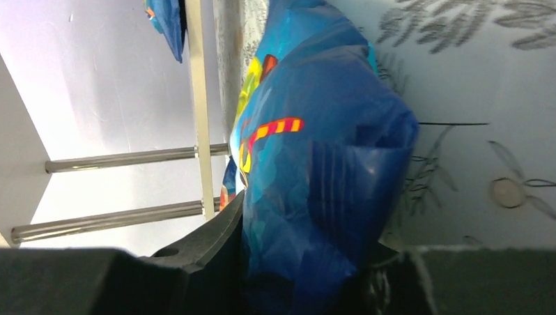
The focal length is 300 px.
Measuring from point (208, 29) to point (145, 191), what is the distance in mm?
405

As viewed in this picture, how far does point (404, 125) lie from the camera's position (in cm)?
6.4

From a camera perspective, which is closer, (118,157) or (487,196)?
(487,196)

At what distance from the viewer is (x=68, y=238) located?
70.4 centimetres

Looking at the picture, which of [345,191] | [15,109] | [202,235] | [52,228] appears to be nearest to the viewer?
[345,191]

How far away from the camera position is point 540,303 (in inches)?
1.16

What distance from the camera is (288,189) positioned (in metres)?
0.071

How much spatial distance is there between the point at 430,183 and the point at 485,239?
0.024 meters

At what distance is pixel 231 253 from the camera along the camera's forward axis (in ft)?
0.268

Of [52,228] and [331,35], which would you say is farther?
[52,228]

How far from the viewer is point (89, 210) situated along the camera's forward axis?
70.1 centimetres

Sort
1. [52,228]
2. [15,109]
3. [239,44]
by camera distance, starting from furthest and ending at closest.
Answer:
[15,109] → [52,228] → [239,44]

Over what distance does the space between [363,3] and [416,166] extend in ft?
0.234

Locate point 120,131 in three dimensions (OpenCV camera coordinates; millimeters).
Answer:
(-351, -58, 672)

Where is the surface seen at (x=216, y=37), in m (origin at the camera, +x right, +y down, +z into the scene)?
(-0.125, -0.241, 0.607)

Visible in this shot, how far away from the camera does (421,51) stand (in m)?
0.098

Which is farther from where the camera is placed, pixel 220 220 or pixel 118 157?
pixel 118 157

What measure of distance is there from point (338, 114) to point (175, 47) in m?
0.302

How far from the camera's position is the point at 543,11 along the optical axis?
0.210 ft

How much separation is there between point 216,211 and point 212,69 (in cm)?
34.7

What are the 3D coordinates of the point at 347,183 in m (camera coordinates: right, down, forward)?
(0.015, 0.006, 0.064)

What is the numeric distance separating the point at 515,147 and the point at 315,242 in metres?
0.054

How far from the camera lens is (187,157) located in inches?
24.24
